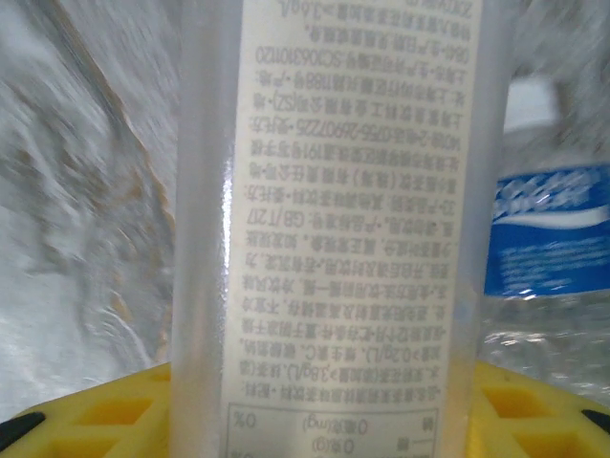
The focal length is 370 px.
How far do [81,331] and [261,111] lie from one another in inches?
6.05

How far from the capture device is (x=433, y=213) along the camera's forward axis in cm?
6.2

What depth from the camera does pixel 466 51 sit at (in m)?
0.062

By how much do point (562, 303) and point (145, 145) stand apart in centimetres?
18.7

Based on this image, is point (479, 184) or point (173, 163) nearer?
point (479, 184)

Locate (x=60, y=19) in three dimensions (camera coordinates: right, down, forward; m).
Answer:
(-0.117, -0.101, 0.178)

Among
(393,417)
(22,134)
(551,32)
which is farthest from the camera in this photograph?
(551,32)

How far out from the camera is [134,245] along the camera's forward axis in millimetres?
172

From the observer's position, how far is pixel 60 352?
162 mm

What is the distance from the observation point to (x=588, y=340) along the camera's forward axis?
5.23 inches

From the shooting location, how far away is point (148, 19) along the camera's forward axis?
0.184m

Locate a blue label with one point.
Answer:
(551,229)

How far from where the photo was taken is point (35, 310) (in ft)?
0.533

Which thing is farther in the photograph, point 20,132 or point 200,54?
point 20,132

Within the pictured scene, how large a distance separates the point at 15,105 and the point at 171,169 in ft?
0.250

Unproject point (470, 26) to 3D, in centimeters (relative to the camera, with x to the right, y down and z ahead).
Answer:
(2.8, -3.4, 6.2)

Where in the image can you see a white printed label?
[334, 239]

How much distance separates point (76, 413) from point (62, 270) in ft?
0.409

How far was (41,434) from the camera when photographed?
5.8 centimetres
